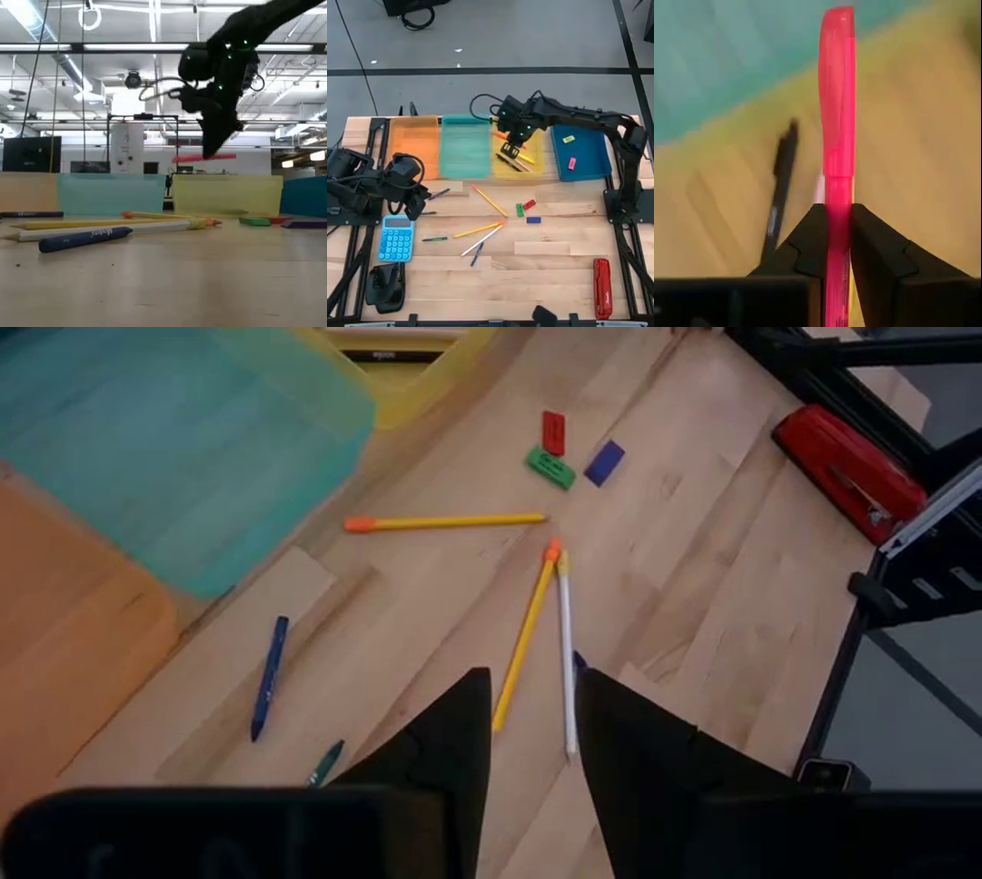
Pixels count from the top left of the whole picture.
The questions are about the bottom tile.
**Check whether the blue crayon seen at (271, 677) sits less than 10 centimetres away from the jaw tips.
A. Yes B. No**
B

